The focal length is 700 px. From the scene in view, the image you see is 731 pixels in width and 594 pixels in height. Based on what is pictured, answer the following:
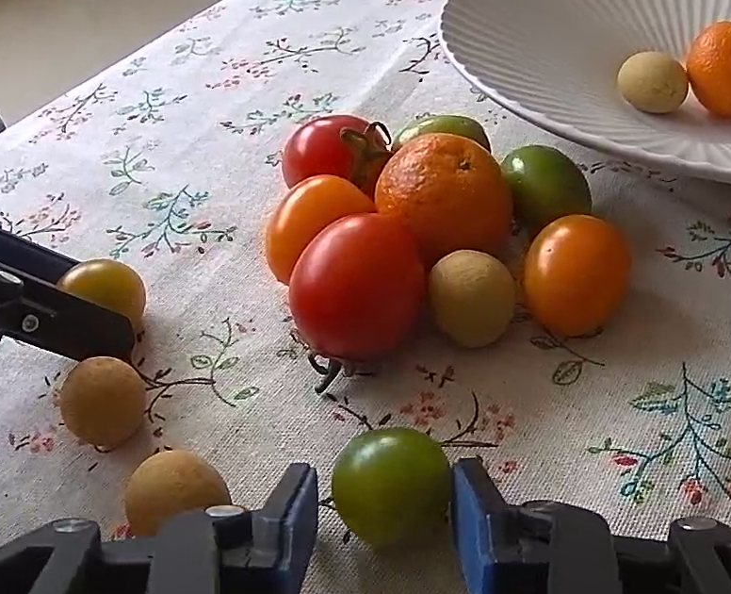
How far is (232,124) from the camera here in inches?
11.80

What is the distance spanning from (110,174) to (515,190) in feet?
0.570

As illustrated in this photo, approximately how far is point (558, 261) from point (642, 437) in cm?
5.0

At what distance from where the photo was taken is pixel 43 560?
79mm

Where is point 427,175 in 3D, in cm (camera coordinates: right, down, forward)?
(1.7, -3.4, 19.4)

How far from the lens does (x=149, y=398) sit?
0.196m

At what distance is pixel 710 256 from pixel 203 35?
0.307 meters

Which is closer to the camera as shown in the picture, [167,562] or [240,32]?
[167,562]

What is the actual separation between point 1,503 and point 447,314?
0.448 feet

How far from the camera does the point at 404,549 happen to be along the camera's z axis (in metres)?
0.151

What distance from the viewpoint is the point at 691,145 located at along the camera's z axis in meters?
0.209

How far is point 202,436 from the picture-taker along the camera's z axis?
0.603 feet

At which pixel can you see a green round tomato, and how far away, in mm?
[390, 499], 131 mm

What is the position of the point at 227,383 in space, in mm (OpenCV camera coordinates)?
(-39, 24, 196)

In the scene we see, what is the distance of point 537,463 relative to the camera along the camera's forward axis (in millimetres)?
162

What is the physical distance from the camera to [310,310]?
0.177 m

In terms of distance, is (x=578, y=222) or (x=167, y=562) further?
(x=578, y=222)

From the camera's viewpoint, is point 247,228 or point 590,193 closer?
point 590,193
